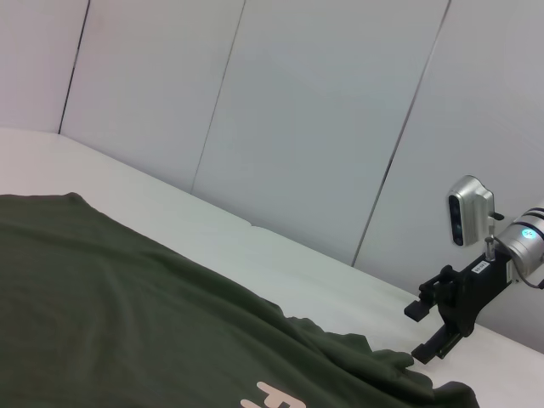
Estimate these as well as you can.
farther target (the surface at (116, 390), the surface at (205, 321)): The surface at (205, 321).
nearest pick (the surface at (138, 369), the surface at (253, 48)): The surface at (138, 369).
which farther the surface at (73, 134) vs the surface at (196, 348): The surface at (73, 134).
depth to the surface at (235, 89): 1.05 m.
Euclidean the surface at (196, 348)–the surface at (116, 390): 0.11 m.
